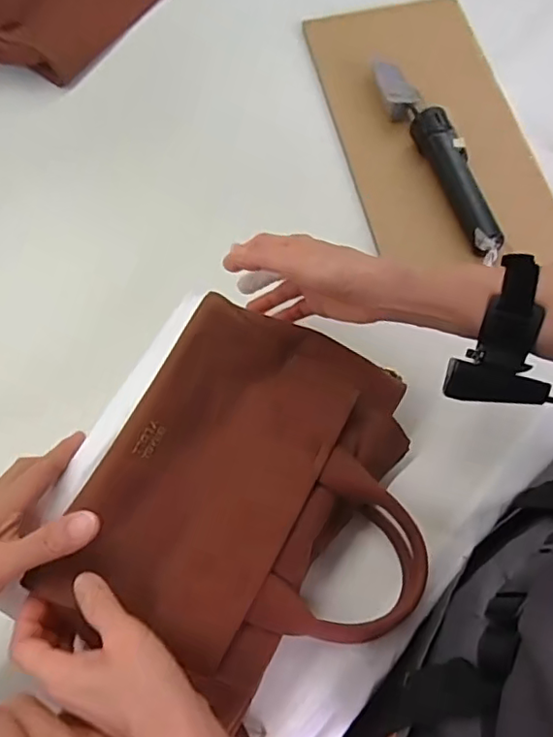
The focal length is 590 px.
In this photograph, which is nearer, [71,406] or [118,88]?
[118,88]

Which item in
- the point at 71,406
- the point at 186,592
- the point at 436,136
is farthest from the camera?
the point at 71,406

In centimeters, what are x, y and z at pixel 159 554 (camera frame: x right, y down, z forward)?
(-7.4, 12.3, 36.6)

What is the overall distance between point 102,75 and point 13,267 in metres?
0.317

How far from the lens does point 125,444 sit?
0.388 metres

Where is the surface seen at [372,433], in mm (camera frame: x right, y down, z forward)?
(77, 58, 457)

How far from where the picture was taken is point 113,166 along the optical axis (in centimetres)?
81.0

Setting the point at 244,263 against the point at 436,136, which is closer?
the point at 244,263

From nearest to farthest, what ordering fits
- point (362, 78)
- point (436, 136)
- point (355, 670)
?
point (355, 670) < point (436, 136) < point (362, 78)

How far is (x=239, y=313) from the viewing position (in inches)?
17.51

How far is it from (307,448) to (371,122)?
41.7 centimetres

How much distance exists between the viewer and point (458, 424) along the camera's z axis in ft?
1.638

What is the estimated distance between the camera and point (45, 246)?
0.883 metres

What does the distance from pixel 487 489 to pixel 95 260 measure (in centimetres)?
66.1

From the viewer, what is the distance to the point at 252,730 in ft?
1.312

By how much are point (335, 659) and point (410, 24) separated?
2.420 ft

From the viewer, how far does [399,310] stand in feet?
1.427

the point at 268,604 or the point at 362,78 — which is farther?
the point at 362,78

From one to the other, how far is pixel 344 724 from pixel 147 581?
191 millimetres

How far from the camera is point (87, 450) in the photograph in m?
0.434

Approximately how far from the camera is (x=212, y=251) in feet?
2.838

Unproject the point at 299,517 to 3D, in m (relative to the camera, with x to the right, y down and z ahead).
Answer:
(0.017, 0.111, 0.407)

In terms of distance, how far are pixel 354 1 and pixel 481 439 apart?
86.6 cm
